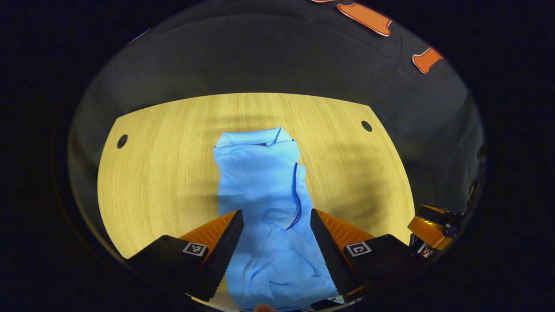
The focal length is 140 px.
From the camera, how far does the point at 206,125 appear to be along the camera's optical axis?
0.301 meters

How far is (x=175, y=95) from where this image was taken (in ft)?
0.969

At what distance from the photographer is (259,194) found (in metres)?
0.246

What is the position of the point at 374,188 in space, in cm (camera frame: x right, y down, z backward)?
(27.4, 9.2, -31.7)

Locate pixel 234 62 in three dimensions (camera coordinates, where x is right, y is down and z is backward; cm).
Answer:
(-10.2, -26.1, -24.0)

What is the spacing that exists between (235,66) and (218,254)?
1.260 ft

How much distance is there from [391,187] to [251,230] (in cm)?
43.5

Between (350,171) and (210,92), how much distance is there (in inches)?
18.83

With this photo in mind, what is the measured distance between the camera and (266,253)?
0.196 metres

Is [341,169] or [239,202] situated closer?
[239,202]

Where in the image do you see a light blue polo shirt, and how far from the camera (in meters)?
(264, 190), 0.251 meters

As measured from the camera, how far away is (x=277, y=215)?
232mm

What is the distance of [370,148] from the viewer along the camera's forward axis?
0.377 m

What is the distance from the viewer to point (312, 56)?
24.6 centimetres

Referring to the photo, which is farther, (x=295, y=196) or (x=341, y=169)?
(x=341, y=169)

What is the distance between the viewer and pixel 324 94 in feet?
1.364

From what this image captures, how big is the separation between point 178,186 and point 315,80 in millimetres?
476
